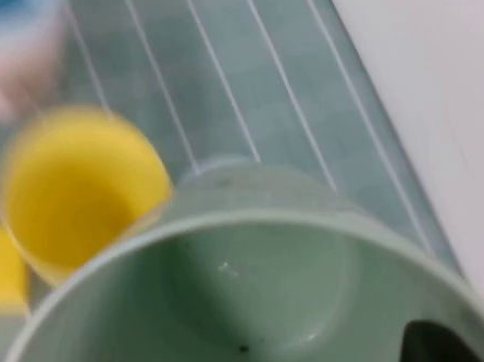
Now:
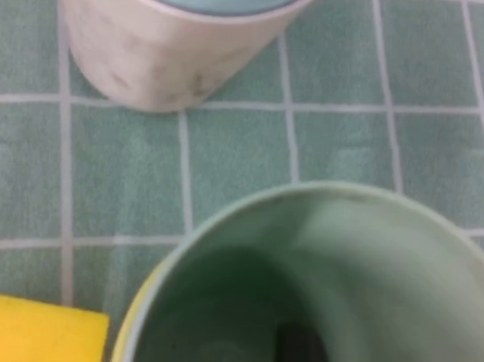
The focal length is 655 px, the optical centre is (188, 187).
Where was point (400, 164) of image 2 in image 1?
[171, 97]
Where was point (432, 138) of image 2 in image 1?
[186, 77]
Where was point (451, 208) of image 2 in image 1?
[206, 111]
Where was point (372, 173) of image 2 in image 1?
[155, 106]
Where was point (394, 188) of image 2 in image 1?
[170, 110]
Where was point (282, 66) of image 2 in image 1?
[88, 64]
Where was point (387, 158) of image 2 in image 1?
[162, 95]
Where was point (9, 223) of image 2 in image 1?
out of view
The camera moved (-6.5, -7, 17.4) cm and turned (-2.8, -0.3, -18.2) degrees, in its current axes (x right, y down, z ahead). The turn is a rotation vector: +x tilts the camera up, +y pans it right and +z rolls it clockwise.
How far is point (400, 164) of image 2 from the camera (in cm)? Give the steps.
Match in image 1: (171, 97)
Lens distortion: small
Without the rotation = (171, 97) rotated by (2.8, 0.3, 18.2) degrees = (209, 64)
Disparity in x = 209 − 400 = -191 px
Pixels from centre = 209 − 188 = 21 px
Depth = (focal length × move right − pixels from centre × move ahead) ÷ disparity = (655 × (-6.5) − 21 × 17.4) ÷ (-191) = (-4257.5 − 365.4) ÷ (-191) = -4622.9 ÷ (-191) = 24.2 cm
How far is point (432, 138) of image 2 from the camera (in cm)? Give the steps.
Match in image 1: (186, 77)
Lens distortion: small
Without the rotation = (186, 77) rotated by (2.8, 0.3, 18.2) degrees = (229, 50)
Disparity in x = 229 − 432 = -203 px
Pixels from centre = 229 − 188 = 41 px
Depth = (focal length × move right − pixels from centre × move ahead) ÷ disparity = (655 × (-6.5) − 41 × 17.4) ÷ (-203) = (-4257.5 − 713.4) ÷ (-203) = -4970.9 ÷ (-203) = 24.5 cm
